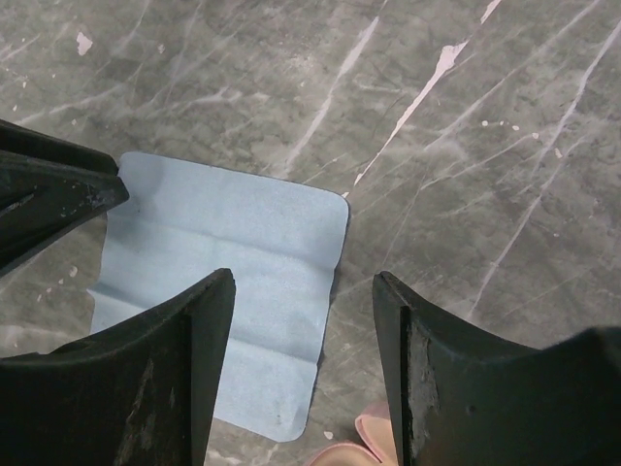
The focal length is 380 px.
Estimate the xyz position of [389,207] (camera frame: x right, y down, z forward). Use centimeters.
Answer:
(3.4, -1.1, 18.4)

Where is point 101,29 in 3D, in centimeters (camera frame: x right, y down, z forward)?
(-12.7, -11.8, 22.1)

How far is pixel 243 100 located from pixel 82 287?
0.146 m

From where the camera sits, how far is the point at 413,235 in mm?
181

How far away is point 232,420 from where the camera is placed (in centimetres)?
20.3

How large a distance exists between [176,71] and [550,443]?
22.7 centimetres

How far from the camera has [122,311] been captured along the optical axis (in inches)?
8.60

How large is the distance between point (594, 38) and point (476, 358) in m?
0.172

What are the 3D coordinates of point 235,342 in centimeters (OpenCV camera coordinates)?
(-4.4, 5.9, 20.3)

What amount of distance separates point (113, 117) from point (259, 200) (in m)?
0.104

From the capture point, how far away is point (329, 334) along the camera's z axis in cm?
19.1

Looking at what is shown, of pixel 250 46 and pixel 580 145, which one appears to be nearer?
pixel 580 145

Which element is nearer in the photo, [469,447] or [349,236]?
[469,447]

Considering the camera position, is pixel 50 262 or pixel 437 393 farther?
pixel 50 262

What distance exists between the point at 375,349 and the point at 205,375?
0.315 feet

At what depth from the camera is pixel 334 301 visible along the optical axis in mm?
190

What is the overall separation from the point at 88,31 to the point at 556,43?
250 millimetres

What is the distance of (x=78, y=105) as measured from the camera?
0.740 feet

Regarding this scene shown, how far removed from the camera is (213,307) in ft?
0.400

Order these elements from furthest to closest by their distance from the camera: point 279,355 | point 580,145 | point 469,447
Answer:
point 279,355, point 580,145, point 469,447

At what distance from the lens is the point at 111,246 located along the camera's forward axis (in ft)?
0.722

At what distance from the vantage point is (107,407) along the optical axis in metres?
0.061

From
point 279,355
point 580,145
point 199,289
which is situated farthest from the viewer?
point 279,355
